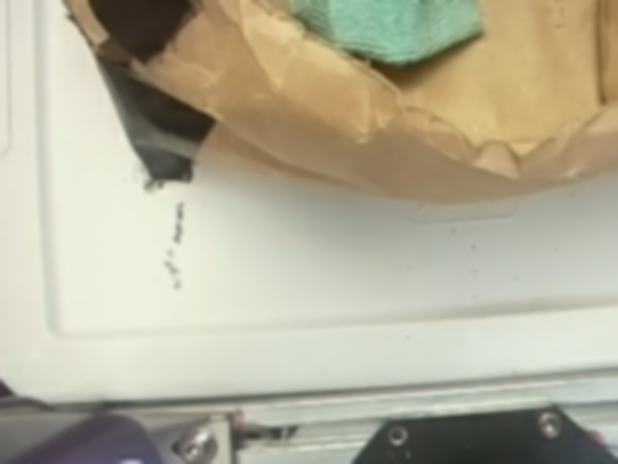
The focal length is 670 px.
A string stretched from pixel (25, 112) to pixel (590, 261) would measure 9.9 inches.
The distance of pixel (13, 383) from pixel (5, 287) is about 1.6 inches.
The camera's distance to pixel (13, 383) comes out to 11.8 inches.
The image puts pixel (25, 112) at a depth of 12.0 inches.
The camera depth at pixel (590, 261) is 10.6 inches.
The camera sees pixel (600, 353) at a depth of 10.5 inches.
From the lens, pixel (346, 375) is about 11.1 inches away.
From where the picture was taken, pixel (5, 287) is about 11.9 inches away.
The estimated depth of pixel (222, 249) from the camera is 11.4 inches.
